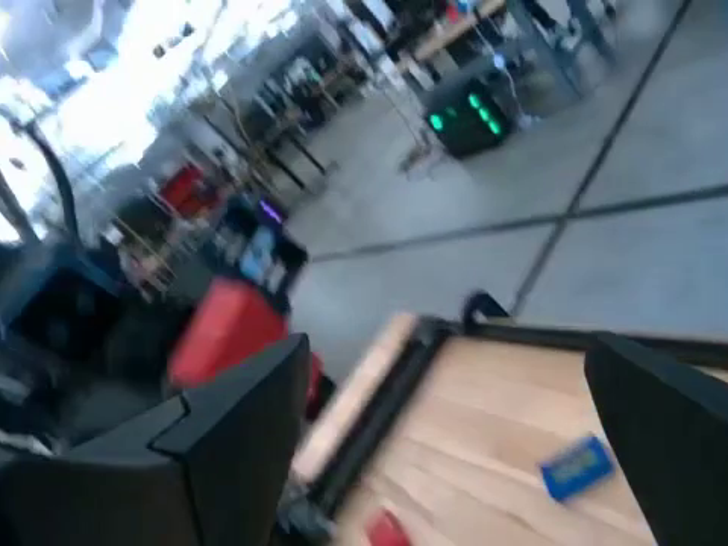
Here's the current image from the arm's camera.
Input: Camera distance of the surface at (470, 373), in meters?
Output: 0.654 meters
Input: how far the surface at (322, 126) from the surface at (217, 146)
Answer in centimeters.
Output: 115.6 centimeters
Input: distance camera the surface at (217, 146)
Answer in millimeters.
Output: 5208 millimeters
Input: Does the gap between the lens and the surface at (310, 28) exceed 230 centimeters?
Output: yep
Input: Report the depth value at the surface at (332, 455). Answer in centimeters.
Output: 72.1 centimeters
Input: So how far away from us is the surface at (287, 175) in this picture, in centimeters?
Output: 557.7 centimeters
